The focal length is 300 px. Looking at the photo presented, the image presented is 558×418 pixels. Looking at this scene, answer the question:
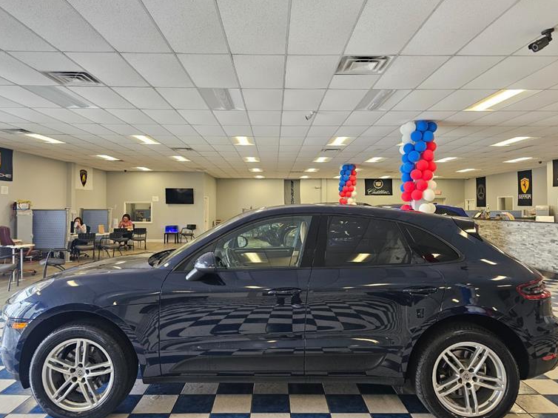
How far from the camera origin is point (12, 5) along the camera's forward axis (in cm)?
252

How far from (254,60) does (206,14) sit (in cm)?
88

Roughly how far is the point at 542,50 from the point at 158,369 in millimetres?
4722

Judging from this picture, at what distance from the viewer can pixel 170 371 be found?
179 centimetres

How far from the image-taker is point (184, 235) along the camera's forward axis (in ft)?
46.0

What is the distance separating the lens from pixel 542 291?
1794 millimetres

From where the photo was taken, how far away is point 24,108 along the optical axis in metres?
5.14

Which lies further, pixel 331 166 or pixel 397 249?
pixel 331 166

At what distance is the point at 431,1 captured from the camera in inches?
96.5

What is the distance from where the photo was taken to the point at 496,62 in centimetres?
351

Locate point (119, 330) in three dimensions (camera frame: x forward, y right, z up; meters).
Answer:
(1.83, -0.98, -0.75)

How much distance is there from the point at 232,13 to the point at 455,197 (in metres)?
19.8

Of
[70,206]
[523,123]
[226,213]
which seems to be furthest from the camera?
[226,213]

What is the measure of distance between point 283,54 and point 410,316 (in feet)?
9.46

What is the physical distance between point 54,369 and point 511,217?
11.1 meters

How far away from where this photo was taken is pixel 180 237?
14.4m

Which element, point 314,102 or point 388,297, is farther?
point 314,102

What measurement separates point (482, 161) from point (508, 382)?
462 inches

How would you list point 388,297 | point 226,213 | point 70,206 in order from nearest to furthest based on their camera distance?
point 388,297, point 70,206, point 226,213

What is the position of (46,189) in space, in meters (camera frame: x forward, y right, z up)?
(10.07, -7.89, 0.68)

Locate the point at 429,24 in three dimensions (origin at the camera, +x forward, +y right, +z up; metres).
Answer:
(2.75, 1.40, 1.72)

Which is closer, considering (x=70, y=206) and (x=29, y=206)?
(x=29, y=206)

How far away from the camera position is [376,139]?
7.56 meters
